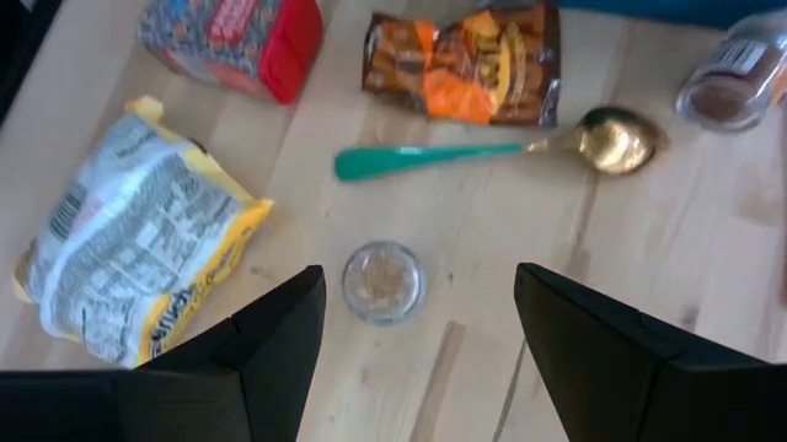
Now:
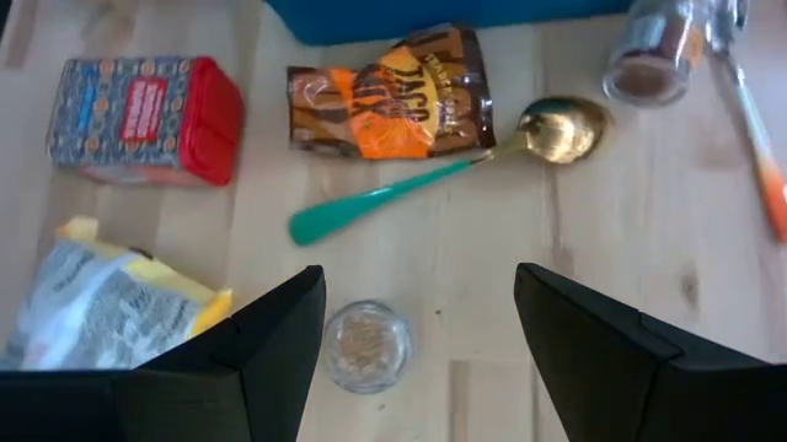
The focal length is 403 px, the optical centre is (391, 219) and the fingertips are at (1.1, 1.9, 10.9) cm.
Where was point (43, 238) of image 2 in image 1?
[111, 108]
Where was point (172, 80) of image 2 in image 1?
out of view
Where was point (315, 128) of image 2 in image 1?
[389, 74]
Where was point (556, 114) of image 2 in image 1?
[615, 125]
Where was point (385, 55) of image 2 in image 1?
[470, 16]
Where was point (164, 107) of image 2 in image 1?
[254, 13]
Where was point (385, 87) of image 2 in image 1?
[464, 48]
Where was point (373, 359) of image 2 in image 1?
[388, 295]
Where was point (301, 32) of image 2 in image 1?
out of view
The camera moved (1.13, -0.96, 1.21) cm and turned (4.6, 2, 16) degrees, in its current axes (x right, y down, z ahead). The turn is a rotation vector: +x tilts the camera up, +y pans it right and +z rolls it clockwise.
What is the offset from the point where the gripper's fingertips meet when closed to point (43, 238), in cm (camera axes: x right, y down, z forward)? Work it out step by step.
Match in image 1: (111, 108)
Lens distortion: small
Corrected for the turn = (111, 108) rotated by (-4.6, -2, -16) degrees = (77, 223)
Shift in x = 77 - 43 = 34 px
Pixels from centre = 77 - 391 = -314 px
Depth = (focal length * move right - pixels from centre * move ahead) / shift = (403 * 1.13 - (-314) * 1.21) / 34 = (455.39 - (-379.94)) / 34 = 835.33 / 34 = 24.6 cm
Right of the camera: about -21.6 cm
Down from the camera: about 1.2 cm
From the fingertips = (right, down, depth) - fingertips = (-21.6, 1.2, 24.6) - (1.1, 1.9, 10.9) = (-22.7, -0.7, 13.7) cm
Between the fingers? no
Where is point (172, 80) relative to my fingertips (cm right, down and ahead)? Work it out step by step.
Match in image 1: out of view, so can't triangulate
Depth by eye: about 21.5 cm
Right of the camera = (x - centre x) * depth / focal length = (172 - 391) * 21.5 / 403 = -11.7 cm
Down from the camera = (y - centre y) * depth / focal length = (80 - 219) * 21.5 / 403 = -7.4 cm
From the fingertips = (right, down, depth) - fingertips = (-11.7, -7.4, 21.5) - (1.1, 1.9, 10.9) = (-12.8, -9.3, 10.6) cm
Between the fingers? no
